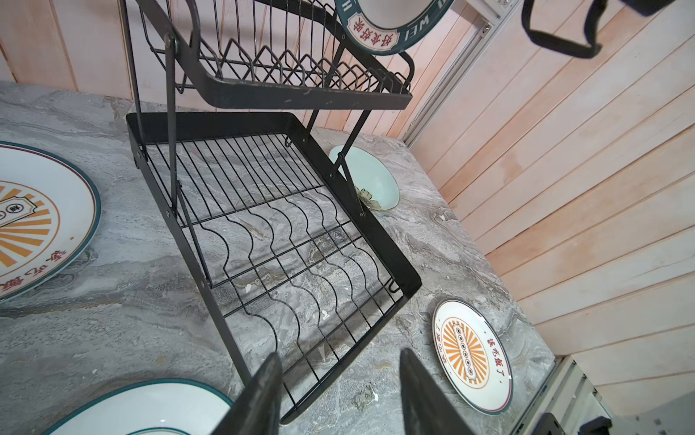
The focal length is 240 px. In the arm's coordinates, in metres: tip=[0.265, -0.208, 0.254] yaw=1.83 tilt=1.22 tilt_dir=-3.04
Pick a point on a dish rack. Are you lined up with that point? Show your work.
Dish rack: pixel (305, 277)
Going straight down, the gripper lands at: (243, 424)
Gap right in the picture ≈ 0.050 m
Gap up in the picture ≈ 0.174 m
Picture right, in the arm's axes = (cos(yaw), sin(yaw)) = (cos(1.83), sin(1.83)) = (-0.256, 0.967)
Picture up, in the arm's axes = (-sin(yaw), cos(yaw)) = (-0.967, -0.256)
Move = gap right * picture right + gap up * picture up = 0.050 * (-0.256, 0.967) + 0.174 * (-0.967, -0.256) = (-0.181, 0.004) m
Goal = tip + move = (0.265, -0.208) + (-0.181, 0.004) = (0.084, -0.204) m
Length of the move = sqrt((-0.181)^2 + 0.004^2) = 0.181 m
Lined up (within 0.02 m)? 0.181 >= 0.02, so no
